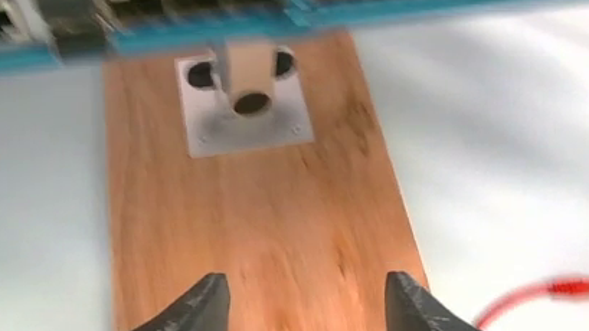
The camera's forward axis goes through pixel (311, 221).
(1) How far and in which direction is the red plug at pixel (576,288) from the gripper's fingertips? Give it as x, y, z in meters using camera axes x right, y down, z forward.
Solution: (0.202, 0.033, 0.273)
